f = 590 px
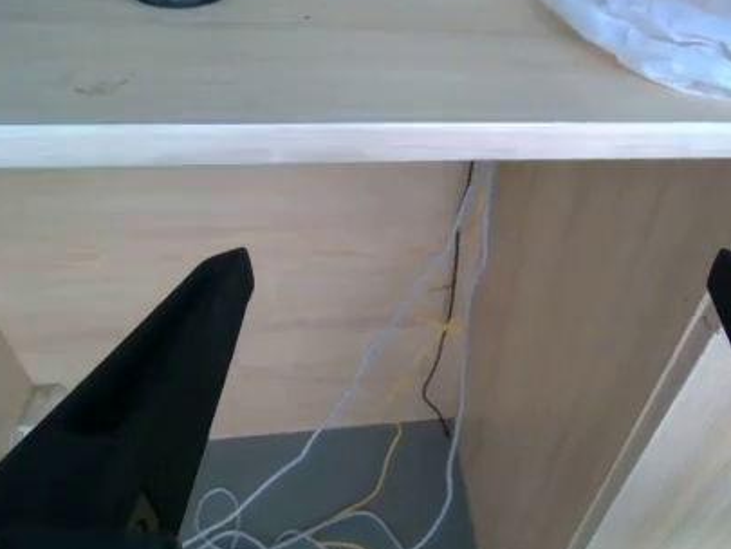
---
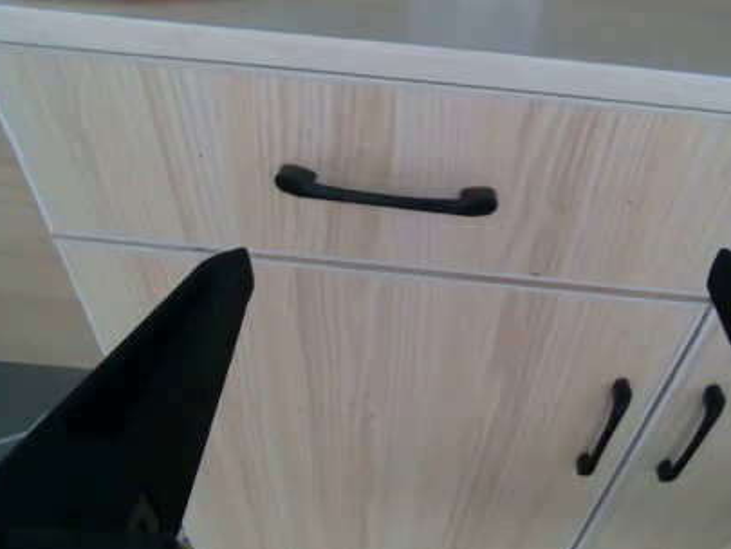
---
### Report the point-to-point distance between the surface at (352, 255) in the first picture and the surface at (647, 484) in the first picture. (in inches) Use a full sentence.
Taking depth into account, the surface at (352, 255) in the first picture and the surface at (647, 484) in the first picture are 21.1 inches apart.

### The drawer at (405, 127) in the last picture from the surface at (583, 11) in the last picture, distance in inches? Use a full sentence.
Taking depth into account, the drawer at (405, 127) in the last picture and the surface at (583, 11) in the last picture are 5.5 inches apart.

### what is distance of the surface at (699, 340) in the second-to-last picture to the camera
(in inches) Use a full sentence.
The surface at (699, 340) in the second-to-last picture has a depth from the camera of 15.2 inches.

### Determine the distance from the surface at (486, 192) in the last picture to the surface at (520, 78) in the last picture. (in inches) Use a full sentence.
The surface at (486, 192) in the last picture and the surface at (520, 78) in the last picture are 2.7 inches apart.

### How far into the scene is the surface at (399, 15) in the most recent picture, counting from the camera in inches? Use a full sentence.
The depth of the surface at (399, 15) in the most recent picture is 13.5 inches.

